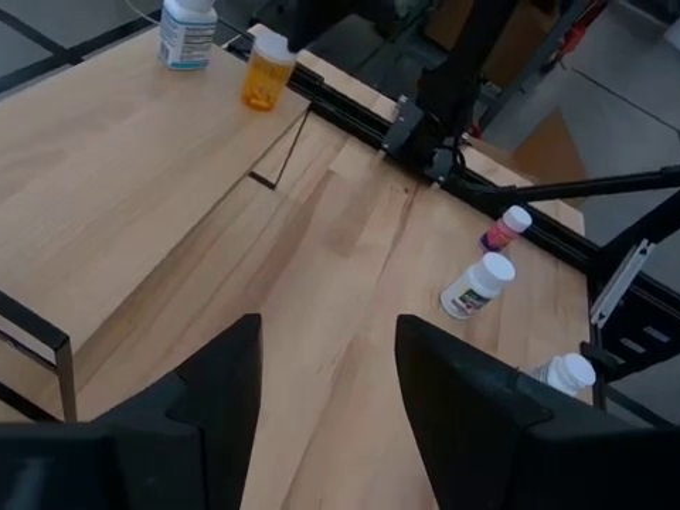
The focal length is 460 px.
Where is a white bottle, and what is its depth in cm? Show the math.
Location: (186, 33)
Opposite edges: (159, 35), (213, 35)
Size in pixels = 213 − 159 = 54 px
True size ≈ 5.5 cm
Distance from the camera = focal length × true size ÷ size in pixels = 460 × 5.5 ÷ 54 = 46.9 cm
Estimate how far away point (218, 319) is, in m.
0.50
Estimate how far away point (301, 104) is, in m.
0.53
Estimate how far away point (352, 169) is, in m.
0.74
